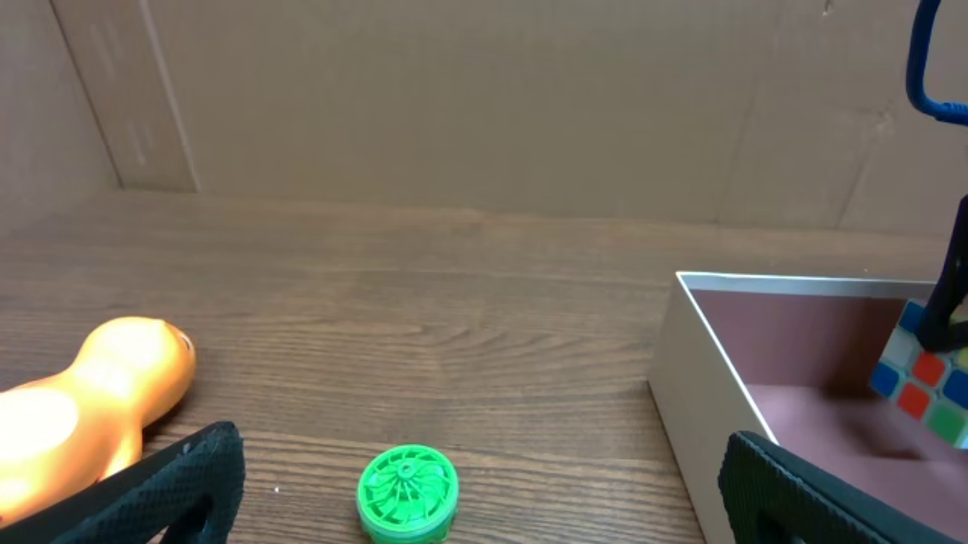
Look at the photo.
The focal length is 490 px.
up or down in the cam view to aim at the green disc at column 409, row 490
down
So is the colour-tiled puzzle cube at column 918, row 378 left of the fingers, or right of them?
right
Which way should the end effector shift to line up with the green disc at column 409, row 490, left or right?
left
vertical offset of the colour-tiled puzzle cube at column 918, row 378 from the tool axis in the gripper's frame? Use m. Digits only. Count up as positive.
-0.101
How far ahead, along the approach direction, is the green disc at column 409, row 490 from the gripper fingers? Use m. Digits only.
0.100
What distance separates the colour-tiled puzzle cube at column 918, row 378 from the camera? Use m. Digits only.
0.272
